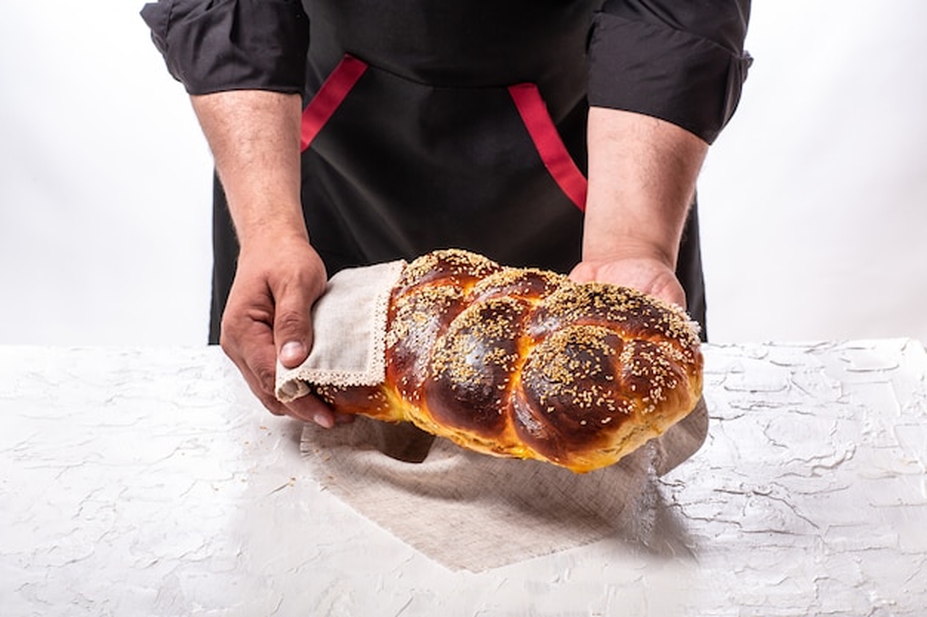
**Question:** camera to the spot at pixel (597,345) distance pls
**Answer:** 1.352 meters

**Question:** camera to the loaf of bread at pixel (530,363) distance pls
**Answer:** 1.361 meters

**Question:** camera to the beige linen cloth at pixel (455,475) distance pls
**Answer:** 1.435 meters

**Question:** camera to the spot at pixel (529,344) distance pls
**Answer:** 1.386 meters

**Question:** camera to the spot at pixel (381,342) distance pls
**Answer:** 1.461 meters

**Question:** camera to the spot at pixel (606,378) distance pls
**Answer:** 1.338 meters

